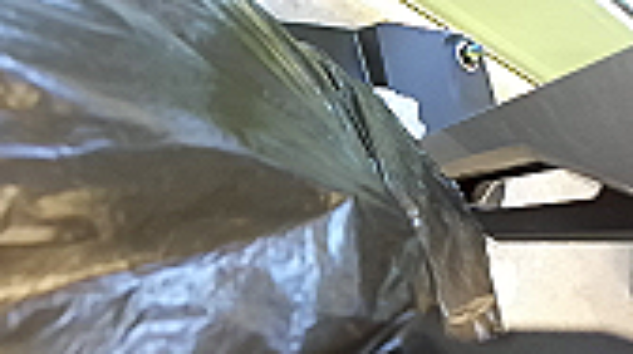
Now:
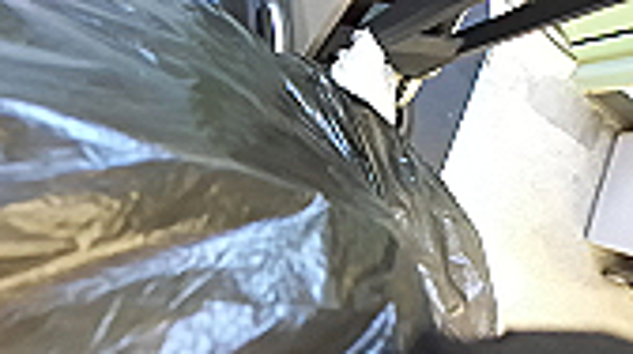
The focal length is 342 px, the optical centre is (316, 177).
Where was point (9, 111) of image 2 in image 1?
out of view
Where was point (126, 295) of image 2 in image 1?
out of view
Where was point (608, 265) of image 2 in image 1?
out of view
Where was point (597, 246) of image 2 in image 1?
out of view
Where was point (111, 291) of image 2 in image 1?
out of view
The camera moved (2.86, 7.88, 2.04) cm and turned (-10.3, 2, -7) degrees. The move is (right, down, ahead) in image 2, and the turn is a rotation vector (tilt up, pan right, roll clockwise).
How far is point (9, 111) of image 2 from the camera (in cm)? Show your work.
In image 1: out of view, so can't triangulate
Depth ≈ 8.7 cm
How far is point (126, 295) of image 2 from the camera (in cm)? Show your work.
In image 1: out of view, so can't triangulate
Depth ≈ 8.7 cm
